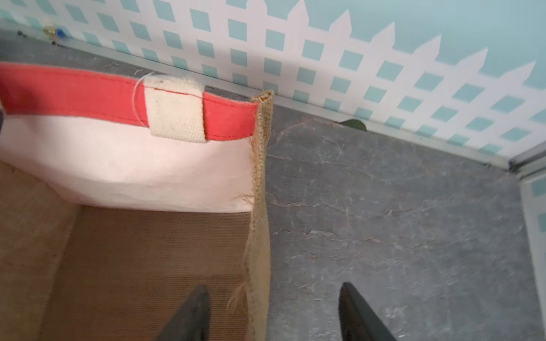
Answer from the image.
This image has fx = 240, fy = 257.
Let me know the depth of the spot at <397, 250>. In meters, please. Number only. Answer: 0.354
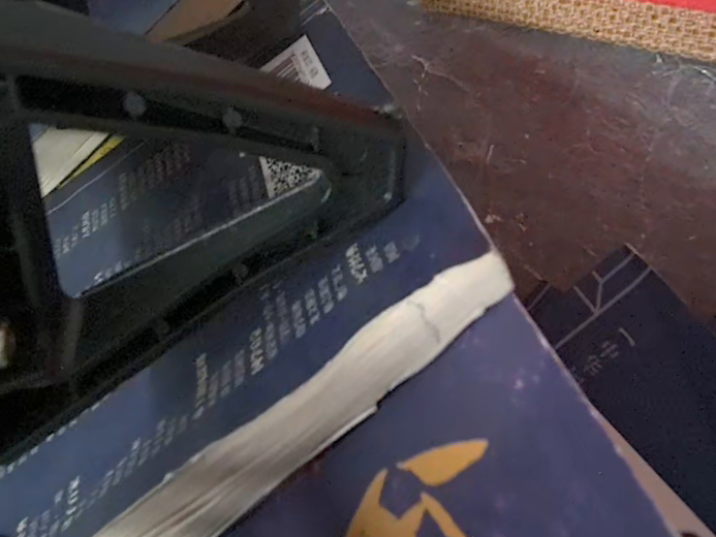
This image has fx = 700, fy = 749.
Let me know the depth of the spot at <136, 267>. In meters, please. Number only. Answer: 0.116
